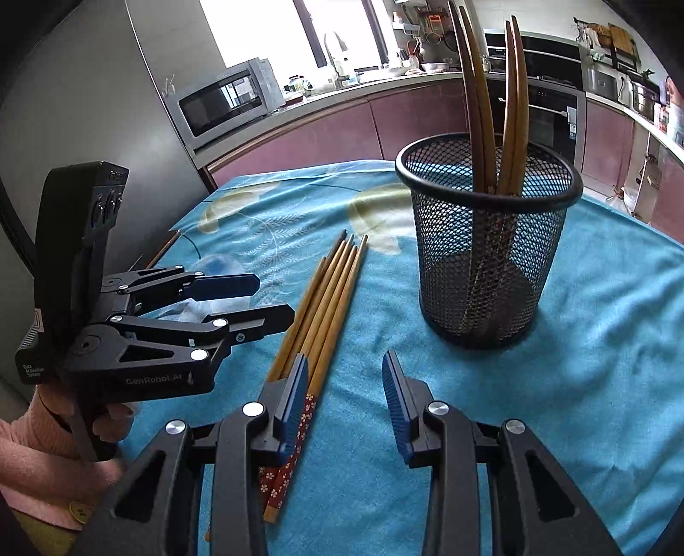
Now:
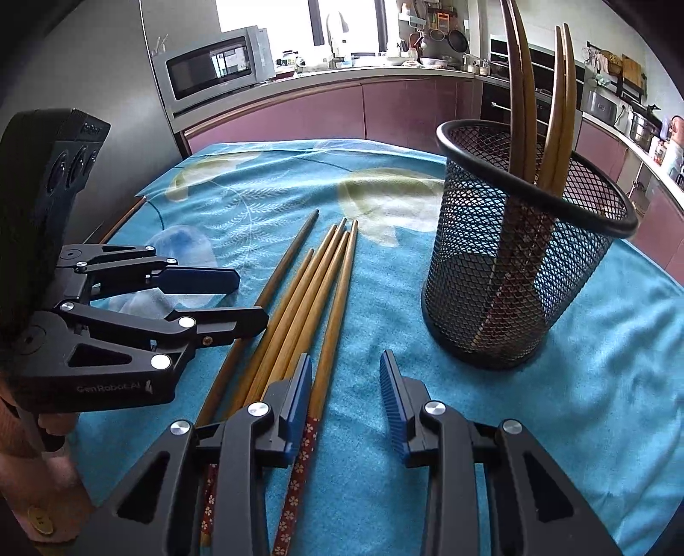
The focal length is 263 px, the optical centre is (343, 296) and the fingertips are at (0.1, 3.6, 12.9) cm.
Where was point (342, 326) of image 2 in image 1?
[352, 323]
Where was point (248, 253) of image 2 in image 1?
[275, 272]
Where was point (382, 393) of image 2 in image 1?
[386, 389]
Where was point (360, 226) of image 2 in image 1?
[368, 240]
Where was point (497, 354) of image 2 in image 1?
[484, 335]
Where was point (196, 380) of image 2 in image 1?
[235, 375]
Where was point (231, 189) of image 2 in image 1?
[257, 219]
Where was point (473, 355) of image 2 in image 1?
[462, 337]
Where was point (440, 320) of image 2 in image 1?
[433, 311]
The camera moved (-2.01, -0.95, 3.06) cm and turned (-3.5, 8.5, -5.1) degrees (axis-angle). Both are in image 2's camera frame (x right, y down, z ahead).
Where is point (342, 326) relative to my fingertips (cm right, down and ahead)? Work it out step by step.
In image 1: (352, 323)
Lens distortion: small
Corrected for the turn = (352, 323) rotated by (3.5, -8.5, 5.1) degrees = (311, 306)
Shift in x = 311 - 342 = -31 px
Pixels from centre = 311 - 343 = -32 px
Depth = (focal length · move right - pixels from centre · move ahead) / shift = (263 · (-2.01) - (-32) · 3.06) / (-31) = (-528.63 - (-97.92)) / (-31) = -430.71 / (-31) = 13.9 cm
Right of the camera = (x - centre x) · depth / focal length = (342 - 343) · 13.9 / 263 = -0.1 cm
Down from the camera = (y - centre y) · depth / focal length = (326 - 296) · 13.9 / 263 = 1.6 cm
From the fingertips = (right, down, depth) - fingertips = (-0.1, 1.6, 13.9) - (0.1, 3.6, 12.9) = (-0.2, -2.0, 1.0) cm
Between the fingers? maybe
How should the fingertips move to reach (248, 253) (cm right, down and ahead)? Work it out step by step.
In image 1: (275, 272)
Lens distortion: too large to triangulate
Estimated depth ≈ 19.3 cm
Right of the camera ≈ -7.4 cm
Down from the camera ≈ -3.3 cm
From the fingertips = (right, down, depth) - fingertips = (-7.4, -3.3, 19.3) - (0.1, 3.6, 12.9) = (-7.5, -6.9, 6.4) cm
Between the fingers? no
